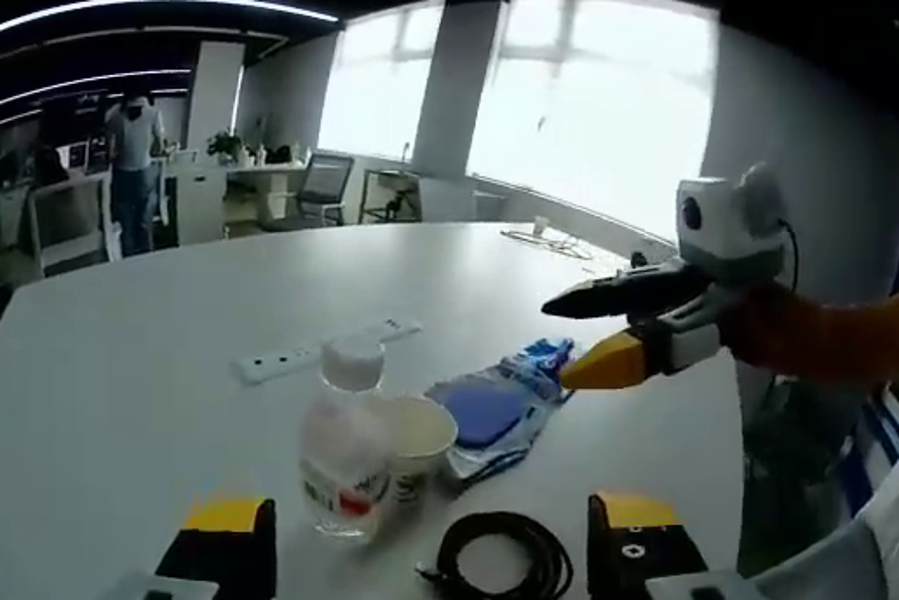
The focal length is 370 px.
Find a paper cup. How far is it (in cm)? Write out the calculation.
Location: (419, 426)
Edges: (417, 397), (424, 491)
Apparent size = √((424 - 417)² + (491 - 397)²) = 94 px
Physical size ≈ 7.9 cm
Depth = focal length × physical size / apparent size = 370 × 7.9 / 94 = 31.1 cm
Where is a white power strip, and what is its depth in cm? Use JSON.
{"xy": [256, 368], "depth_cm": 41.9}
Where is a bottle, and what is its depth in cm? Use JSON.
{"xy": [345, 443], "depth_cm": 18.8}
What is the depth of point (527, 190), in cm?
247.4
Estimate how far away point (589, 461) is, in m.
0.384
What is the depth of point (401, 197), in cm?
298.5
